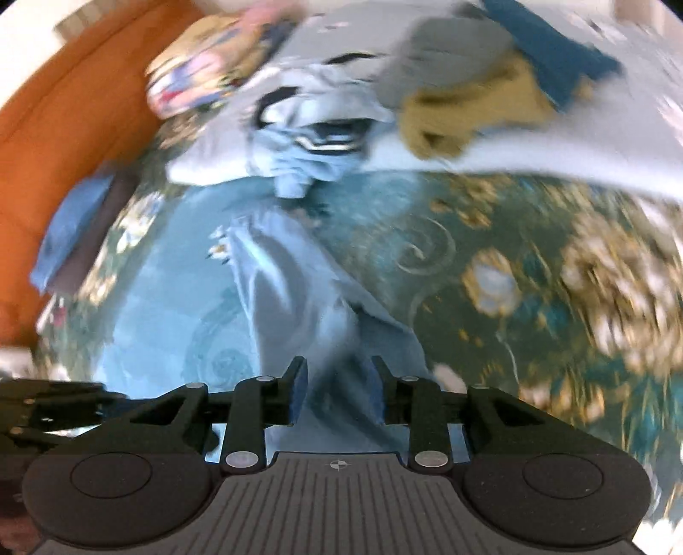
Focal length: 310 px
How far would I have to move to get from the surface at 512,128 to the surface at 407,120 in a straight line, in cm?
17.0 centimetres
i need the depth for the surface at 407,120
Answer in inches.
13.9 inches
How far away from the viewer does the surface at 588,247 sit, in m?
0.315 metres
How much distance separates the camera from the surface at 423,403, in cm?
8.0 centimetres
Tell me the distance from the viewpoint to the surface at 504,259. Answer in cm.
35.6 centimetres
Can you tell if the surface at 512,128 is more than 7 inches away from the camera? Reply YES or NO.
YES
